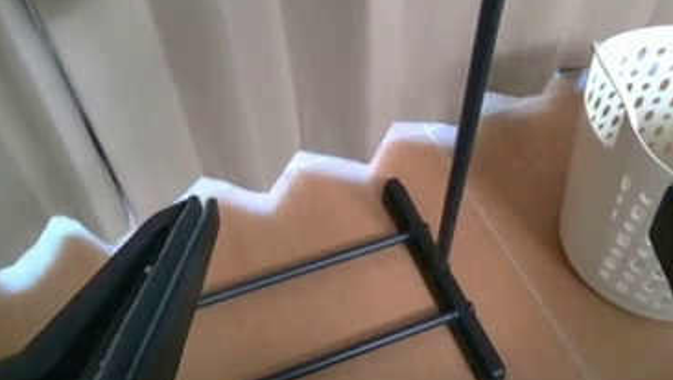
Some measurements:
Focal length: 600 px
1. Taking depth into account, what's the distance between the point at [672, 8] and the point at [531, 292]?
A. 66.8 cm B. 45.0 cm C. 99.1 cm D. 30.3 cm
A.
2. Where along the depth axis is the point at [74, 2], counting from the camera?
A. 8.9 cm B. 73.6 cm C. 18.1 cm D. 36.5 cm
B.
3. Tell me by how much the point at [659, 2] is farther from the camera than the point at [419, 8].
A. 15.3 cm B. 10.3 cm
A.
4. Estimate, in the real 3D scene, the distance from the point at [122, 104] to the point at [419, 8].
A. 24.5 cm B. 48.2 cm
B.
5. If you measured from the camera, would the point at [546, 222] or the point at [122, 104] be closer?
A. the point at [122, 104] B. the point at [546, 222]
A.
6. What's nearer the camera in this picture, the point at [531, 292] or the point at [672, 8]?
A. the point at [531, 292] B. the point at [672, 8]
A.
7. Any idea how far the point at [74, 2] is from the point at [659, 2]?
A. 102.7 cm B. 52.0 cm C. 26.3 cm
A.
